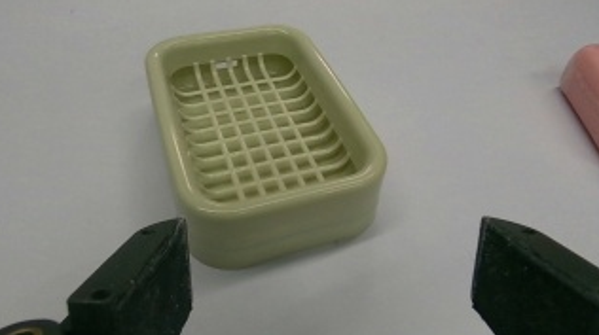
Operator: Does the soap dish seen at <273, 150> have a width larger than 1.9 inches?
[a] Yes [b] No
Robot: [a] Yes
